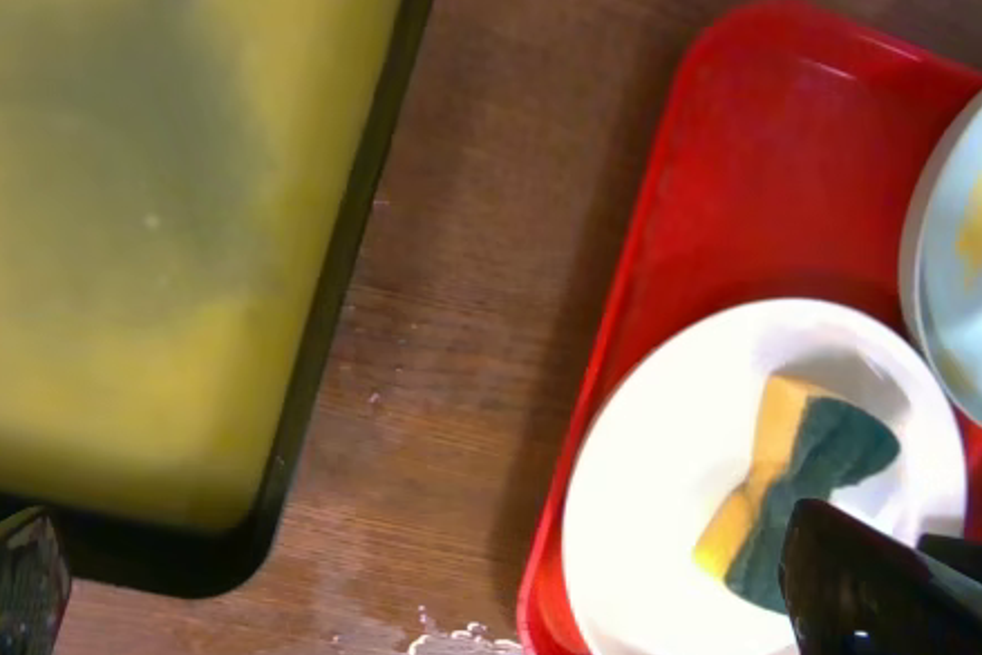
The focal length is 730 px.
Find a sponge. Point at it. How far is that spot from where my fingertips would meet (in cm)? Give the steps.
Where the fingertips would meet: pixel (422, 545), depth ≈ 9.5 cm
Sponge: pixel (826, 445), depth ≈ 29.6 cm
Ahead = object depth - fingertip depth = 29.6 - 9.5 = 20.1 cm
Right of the fingertips ≈ 16.3 cm
Down from the fingertips ≈ 3.1 cm
Distance = sqrt(ahead^2 + right^2 + down^2) = sqrt(20.1^2 + 16.3^2 + 3.1^2) = 26.1 cm
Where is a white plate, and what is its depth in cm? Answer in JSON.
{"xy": [674, 631], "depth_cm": 31.6}
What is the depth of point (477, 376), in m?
0.296
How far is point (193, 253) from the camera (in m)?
0.267
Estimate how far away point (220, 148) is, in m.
0.265
